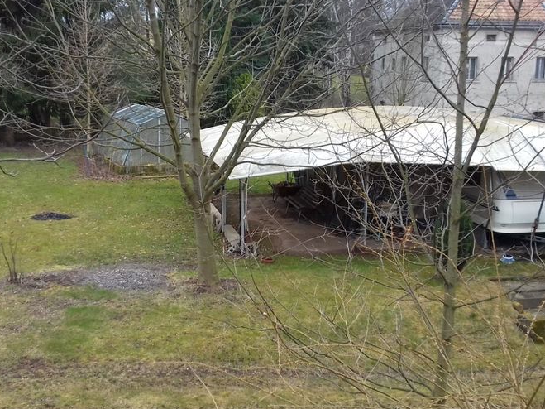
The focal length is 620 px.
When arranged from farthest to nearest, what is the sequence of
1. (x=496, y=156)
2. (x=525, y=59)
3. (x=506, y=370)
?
(x=496, y=156), (x=525, y=59), (x=506, y=370)

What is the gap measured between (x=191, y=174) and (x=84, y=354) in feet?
11.1

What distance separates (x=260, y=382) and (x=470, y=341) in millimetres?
2804

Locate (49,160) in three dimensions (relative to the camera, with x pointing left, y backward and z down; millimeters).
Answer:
(1434, -3968, -284)

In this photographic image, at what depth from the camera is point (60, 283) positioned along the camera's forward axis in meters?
10.6

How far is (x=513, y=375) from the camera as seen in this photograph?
8.52ft

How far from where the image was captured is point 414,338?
8.88 metres

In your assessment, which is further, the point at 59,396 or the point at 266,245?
the point at 266,245

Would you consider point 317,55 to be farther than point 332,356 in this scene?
Yes

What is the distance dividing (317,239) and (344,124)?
8.68 ft

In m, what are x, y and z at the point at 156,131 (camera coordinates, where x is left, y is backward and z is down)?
(3.84, -20.51, -2.43)

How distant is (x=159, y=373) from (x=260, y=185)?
40.5 feet

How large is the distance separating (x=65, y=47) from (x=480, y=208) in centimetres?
853

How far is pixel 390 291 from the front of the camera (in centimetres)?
1014

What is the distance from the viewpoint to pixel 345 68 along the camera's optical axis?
6.48 meters

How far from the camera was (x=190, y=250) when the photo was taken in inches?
508

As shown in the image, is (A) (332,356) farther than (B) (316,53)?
No

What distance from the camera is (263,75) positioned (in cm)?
1068

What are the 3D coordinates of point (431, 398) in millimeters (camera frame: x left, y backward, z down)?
(-760, -2958, 928)

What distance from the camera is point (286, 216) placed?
15.7 m

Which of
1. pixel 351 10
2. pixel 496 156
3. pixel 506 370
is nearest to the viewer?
pixel 506 370

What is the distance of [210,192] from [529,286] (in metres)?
5.67

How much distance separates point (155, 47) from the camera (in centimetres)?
923
